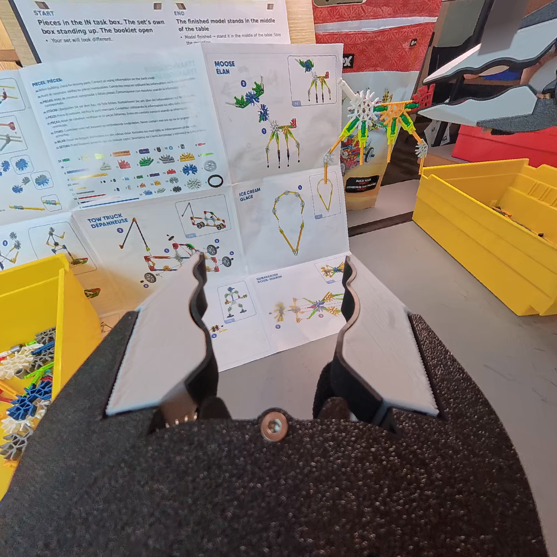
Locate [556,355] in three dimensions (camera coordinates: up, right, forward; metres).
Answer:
(-0.088, 0.318, 0.268)

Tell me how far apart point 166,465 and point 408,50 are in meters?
0.511

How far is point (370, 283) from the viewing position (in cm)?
10.6

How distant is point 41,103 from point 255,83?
0.759 feet

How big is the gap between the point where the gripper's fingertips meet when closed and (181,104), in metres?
0.248

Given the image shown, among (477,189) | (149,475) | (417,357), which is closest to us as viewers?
(149,475)

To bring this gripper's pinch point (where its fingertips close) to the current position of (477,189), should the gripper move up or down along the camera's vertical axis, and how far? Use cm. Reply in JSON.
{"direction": "up", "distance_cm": 16.7}

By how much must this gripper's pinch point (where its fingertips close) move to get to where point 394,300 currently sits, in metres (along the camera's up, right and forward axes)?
(-0.024, 0.048, -0.056)

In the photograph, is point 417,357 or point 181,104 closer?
point 417,357

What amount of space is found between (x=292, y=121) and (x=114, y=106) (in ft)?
0.687

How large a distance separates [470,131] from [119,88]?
68.0 cm

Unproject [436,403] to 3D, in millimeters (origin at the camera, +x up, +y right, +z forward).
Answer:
(-32, 41, 60)

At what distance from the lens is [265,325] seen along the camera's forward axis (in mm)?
315

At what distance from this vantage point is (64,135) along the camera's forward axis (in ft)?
0.831

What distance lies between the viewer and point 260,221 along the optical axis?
1.180 ft

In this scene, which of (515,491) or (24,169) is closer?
(515,491)

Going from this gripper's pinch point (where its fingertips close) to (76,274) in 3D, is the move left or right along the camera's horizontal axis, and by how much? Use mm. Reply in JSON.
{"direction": "left", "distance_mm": 261}

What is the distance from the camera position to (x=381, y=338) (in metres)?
0.079

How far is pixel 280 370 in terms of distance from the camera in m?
0.269

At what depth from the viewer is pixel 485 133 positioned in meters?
0.506

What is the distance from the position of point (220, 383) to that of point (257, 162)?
0.933 ft

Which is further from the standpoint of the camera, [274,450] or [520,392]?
[520,392]

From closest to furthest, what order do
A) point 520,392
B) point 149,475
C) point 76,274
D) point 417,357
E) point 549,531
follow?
1. point 149,475
2. point 417,357
3. point 549,531
4. point 520,392
5. point 76,274

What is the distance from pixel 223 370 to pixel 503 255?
0.388 meters

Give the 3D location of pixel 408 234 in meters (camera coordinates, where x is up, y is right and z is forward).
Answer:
(0.086, 0.255, 0.460)

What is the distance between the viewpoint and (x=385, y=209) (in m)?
0.541

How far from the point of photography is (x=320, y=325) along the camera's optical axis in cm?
31.2
